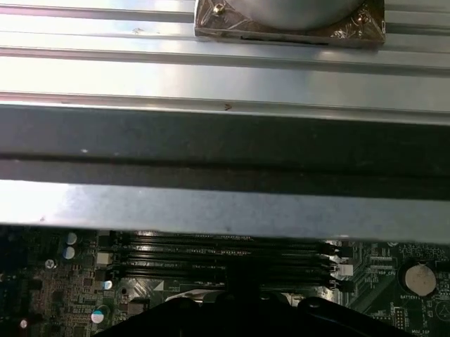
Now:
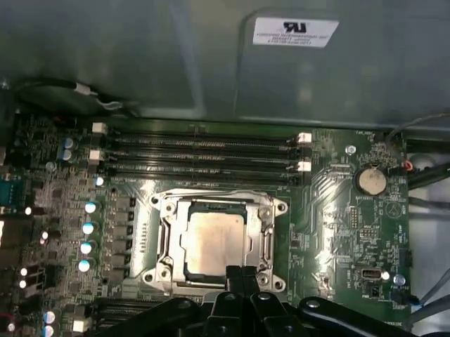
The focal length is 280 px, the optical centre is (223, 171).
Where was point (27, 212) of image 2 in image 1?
[23, 325]
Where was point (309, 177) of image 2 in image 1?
[350, 282]
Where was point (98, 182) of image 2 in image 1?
[107, 287]
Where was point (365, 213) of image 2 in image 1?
[413, 315]
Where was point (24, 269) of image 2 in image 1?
out of view
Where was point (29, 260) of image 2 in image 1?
out of view
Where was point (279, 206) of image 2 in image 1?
hidden
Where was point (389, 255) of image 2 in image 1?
out of view
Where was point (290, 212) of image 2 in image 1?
hidden
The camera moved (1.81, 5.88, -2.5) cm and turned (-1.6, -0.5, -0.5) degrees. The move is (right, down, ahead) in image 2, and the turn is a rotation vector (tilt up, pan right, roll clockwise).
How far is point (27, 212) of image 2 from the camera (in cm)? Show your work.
Same point in image 1: (23, 325)
Lens distortion: small
Corrected for the turn = (23, 325) rotated by (1.6, 0.5, 0.5) degrees = (28, 312)
Disparity in y = 312 - 212 = 100 px
Pixels from centre = 312 - 171 = 141 px
Depth = (focal length · move down - pixels from centre · move ahead) / disparity = (280 · 5.88 - 141 · (-2.5)) / 100 = (1646.4 - (-352.5)) / 100 = 1998.9 / 100 = 20.0 cm
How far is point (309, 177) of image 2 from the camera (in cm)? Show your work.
Same point in image 1: (350, 282)
Lens distortion: small
Corrected for the turn = (350, 282) rotated by (1.6, 0.5, 0.5) degrees = (351, 275)
Disparity in y = 275 - 177 = 98 px
Pixels from centre = 275 - 171 = 104 px
Depth = (focal length · move down - pixels from centre · move ahead) / disparity = (280 · 5.88 - 104 · (-2.5)) / 98 = (1646.4 - (-260)) / 98 = 1906.4 / 98 = 19.5 cm
